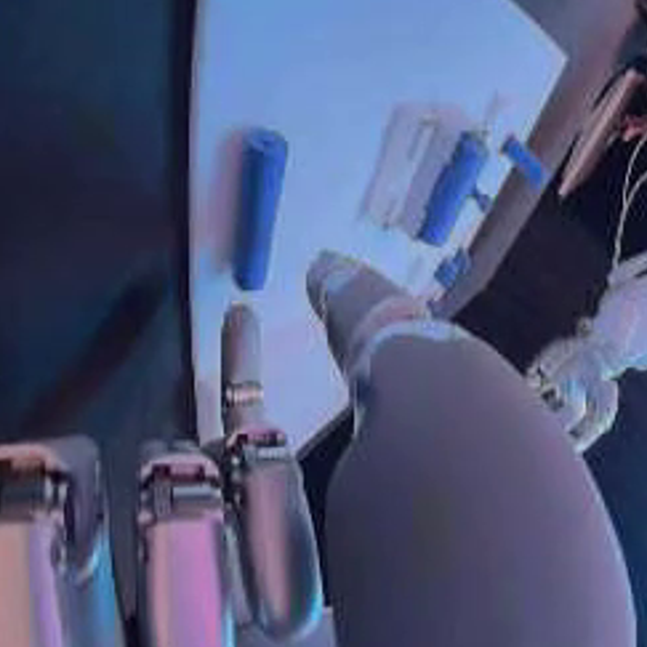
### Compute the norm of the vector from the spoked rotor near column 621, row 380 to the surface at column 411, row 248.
not visible

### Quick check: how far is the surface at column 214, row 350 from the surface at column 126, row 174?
8.9 cm

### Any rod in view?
yep

